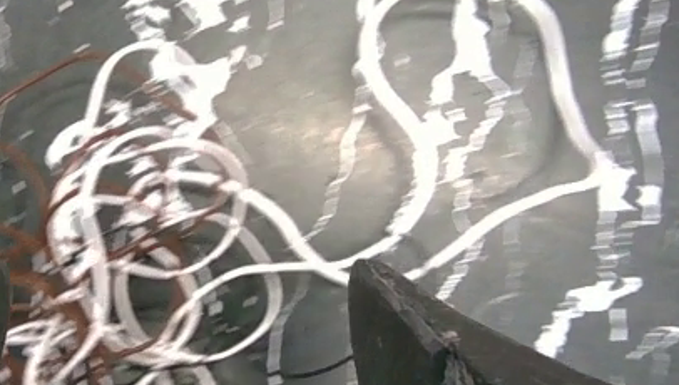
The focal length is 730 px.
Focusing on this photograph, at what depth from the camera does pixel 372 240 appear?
271mm

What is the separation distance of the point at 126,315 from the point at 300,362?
2.62 inches

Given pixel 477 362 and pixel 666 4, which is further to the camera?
pixel 666 4

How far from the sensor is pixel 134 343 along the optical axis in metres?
0.261

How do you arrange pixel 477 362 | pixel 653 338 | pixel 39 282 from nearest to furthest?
pixel 477 362
pixel 39 282
pixel 653 338

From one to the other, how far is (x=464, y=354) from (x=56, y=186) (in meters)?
0.207

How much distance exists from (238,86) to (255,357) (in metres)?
0.100

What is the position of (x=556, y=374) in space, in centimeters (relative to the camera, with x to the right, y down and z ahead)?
(2.5, 2.1, 9.1)

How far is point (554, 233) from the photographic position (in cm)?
27.7

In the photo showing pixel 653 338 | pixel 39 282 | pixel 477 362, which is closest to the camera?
pixel 477 362

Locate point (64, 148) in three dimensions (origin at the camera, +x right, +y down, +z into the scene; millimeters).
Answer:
(-104, -17, 261)

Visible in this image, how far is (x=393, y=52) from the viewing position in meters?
0.274

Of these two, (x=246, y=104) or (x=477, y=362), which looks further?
(x=246, y=104)

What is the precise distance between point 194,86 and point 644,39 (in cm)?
16.4

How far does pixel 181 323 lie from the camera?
263 mm

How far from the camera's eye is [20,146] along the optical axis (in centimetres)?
25.9

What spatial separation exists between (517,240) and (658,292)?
52 mm

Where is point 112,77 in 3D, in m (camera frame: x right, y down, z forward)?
(-0.086, -0.043, 0.264)

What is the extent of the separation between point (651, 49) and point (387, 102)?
96 mm

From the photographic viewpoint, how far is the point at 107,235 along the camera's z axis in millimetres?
261

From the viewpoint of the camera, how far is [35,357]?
25.7cm

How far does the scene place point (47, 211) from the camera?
0.852 feet

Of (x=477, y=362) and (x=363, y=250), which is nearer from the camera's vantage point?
(x=477, y=362)
